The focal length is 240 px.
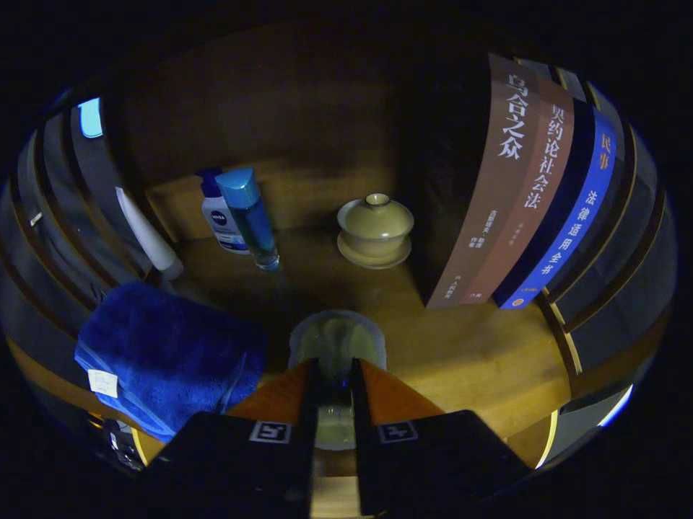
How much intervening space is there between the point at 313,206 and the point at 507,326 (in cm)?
29.2

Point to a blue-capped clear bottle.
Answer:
[251, 216]

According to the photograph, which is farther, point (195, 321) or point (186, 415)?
point (195, 321)

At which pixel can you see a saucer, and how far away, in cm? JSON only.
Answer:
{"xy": [375, 261], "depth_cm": 26.0}

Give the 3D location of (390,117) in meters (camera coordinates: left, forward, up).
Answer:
(-0.051, 0.216, 0.182)

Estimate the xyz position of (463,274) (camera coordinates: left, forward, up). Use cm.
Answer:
(-10.0, 18.4, -1.4)

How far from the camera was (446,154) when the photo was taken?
0.15 metres

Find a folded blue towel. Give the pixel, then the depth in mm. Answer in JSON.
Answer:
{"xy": [166, 353], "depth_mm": 131}

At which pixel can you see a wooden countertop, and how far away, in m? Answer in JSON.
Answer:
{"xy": [462, 353], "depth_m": 0.188}

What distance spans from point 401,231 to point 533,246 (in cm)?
13.2

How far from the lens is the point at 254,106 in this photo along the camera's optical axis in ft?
0.63

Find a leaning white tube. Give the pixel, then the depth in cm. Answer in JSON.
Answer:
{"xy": [148, 234], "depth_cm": 21.5}

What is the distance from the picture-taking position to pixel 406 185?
277mm

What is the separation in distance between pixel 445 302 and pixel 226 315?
20.3 centimetres

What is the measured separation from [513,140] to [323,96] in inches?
7.77

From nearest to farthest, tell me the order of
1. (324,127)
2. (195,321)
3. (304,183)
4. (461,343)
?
(195,321) < (461,343) < (324,127) < (304,183)

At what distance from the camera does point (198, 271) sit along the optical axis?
11.06 inches

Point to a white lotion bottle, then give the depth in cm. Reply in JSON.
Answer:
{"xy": [218, 216], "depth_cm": 24.5}

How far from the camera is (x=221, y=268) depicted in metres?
0.28

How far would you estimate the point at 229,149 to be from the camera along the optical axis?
23.1 cm

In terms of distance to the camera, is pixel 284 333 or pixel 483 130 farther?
pixel 284 333

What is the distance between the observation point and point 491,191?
0.390 feet

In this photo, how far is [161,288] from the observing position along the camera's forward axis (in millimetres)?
257
